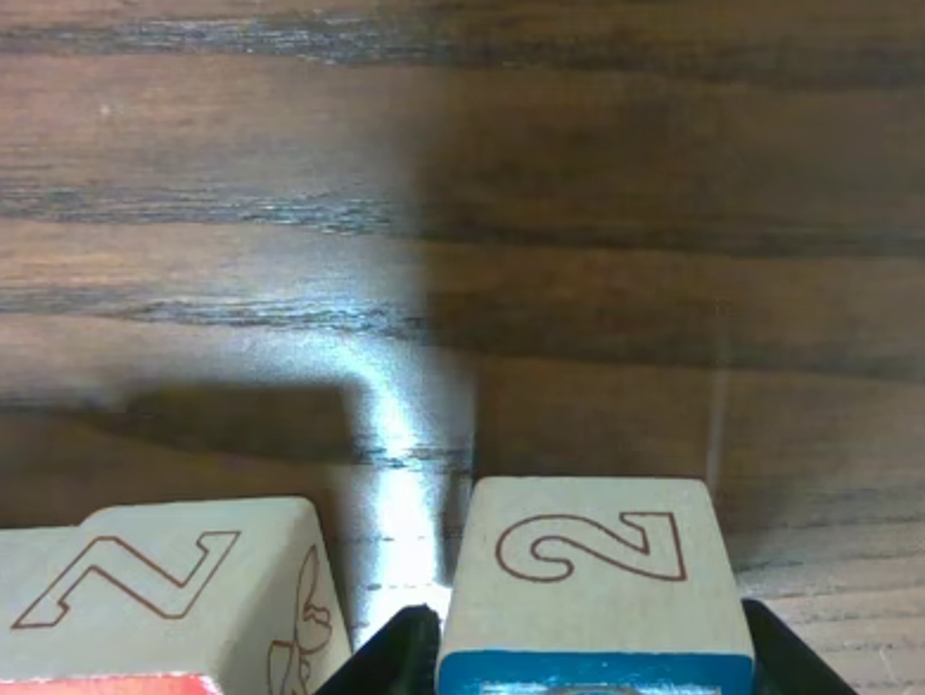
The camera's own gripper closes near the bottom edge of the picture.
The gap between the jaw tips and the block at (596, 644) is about 2.5cm.
